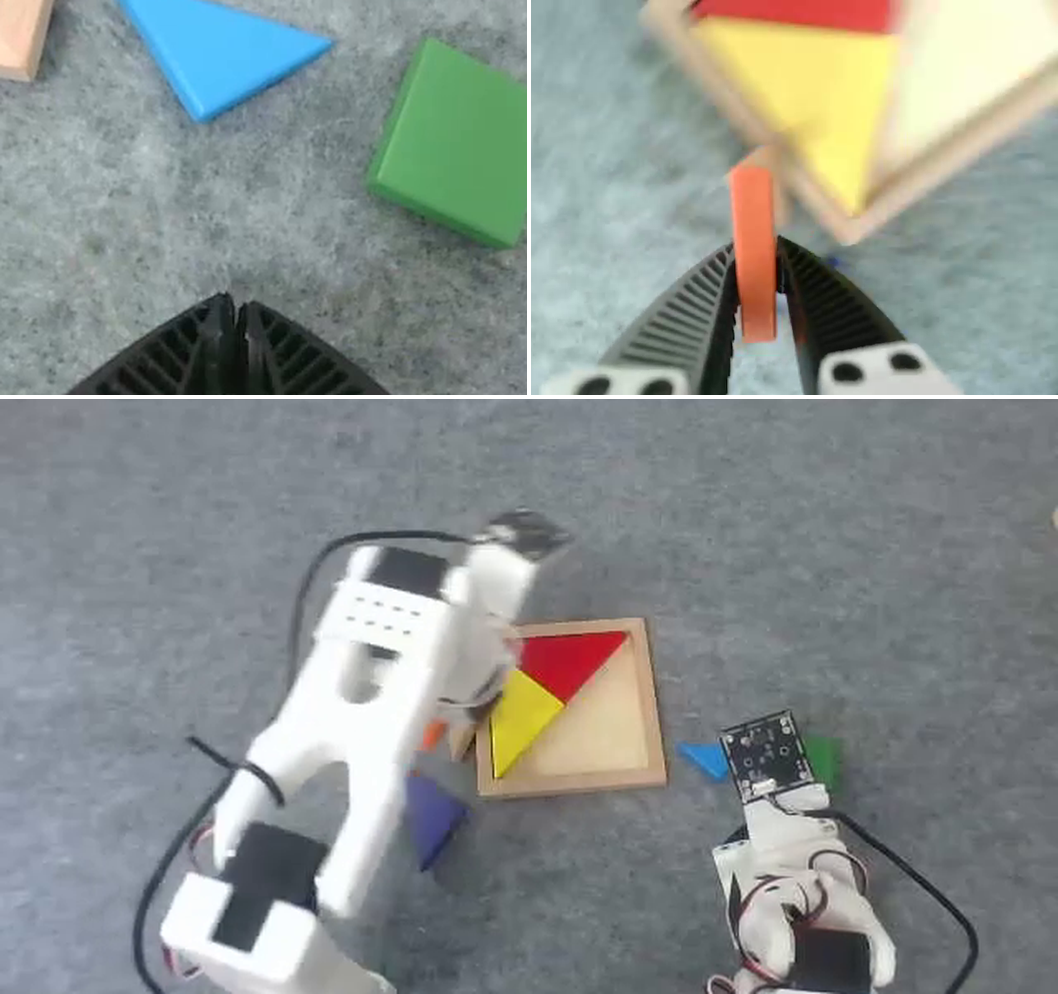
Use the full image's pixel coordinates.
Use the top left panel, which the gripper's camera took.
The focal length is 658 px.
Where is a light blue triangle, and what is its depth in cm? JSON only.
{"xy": [213, 51], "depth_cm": 13.5}
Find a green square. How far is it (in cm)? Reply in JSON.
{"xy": [464, 142], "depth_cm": 14.3}
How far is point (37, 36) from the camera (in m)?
0.129
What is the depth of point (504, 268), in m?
0.152
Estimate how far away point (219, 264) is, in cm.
13.9
